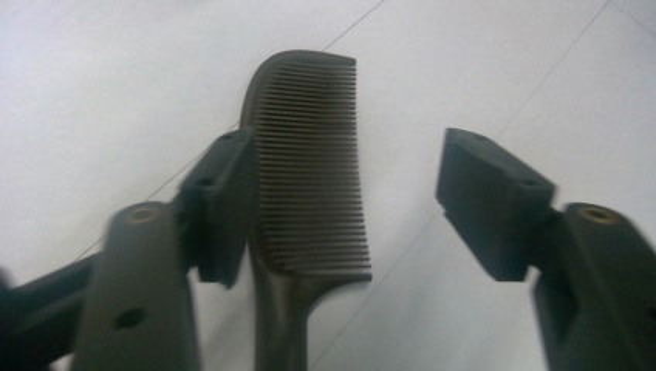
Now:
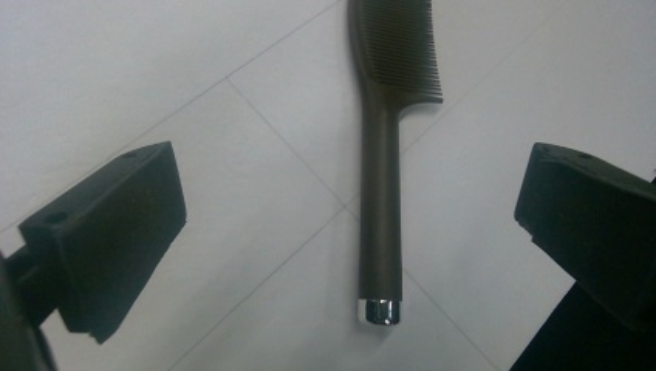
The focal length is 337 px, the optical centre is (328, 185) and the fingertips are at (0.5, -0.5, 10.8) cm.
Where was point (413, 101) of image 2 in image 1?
[329, 287]
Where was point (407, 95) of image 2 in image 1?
[320, 280]
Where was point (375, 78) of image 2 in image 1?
[276, 267]
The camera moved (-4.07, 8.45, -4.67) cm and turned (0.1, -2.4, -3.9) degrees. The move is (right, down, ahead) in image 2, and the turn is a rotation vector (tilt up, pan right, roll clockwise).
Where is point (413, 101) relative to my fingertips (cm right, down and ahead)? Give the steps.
Match in image 1: (329, 287)
Lens distortion: small
Without the rotation = (329, 287) rotated by (-0.1, 2.4, 3.9) degrees = (336, 288)
Disparity in y = 288 - 101 = 187 px
Pixels from centre = 288 - 185 = 103 px
Depth = (focal length · move down - pixels from centre · move ahead) / disparity = (337 · 8.45 - 103 · (-4.67)) / 187 = (2847.65 - (-481.01)) / 187 = 3328.66 / 187 = 17.8 cm
Right of the camera = (x - centre x) · depth / focal length = (413 - 328) · 17.8 / 337 = 4.5 cm
Down from the camera = (y - centre y) · depth / focal length = (101 - 185) · 17.8 / 337 = -4.4 cm
Offset = (right, down, depth) - fingertips = (4.5, -4.4, 17.8) - (0.5, -0.5, 10.8) = (4.0, -3.9, 7.0) cm
Between the fingers? no
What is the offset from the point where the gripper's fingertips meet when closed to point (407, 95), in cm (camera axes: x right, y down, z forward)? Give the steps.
Match in image 1: (320, 280)
Lens distortion: small
Without the rotation = (320, 280) rotated by (-0.1, 2.4, 3.9) degrees = (328, 280)
Disparity in y = 280 - 95 = 185 px
Pixels from centre = 280 - 185 = 95 px
Depth = (focal length · move down - pixels from centre · move ahead) / disparity = (337 · 8.45 - 95 · (-4.67)) / 185 = (2847.65 - (-443.65)) / 185 = 3291.3 / 185 = 17.8 cm
Right of the camera = (x - centre x) · depth / focal length = (407 - 328) · 17.8 / 337 = 4.2 cm
Down from the camera = (y - centre y) · depth / focal length = (95 - 185) · 17.8 / 337 = -4.8 cm
Offset = (right, down, depth) - fingertips = (4.2, -4.8, 17.8) - (0.5, -0.5, 10.8) = (3.7, -4.3, 7.0) cm
Between the fingers? no
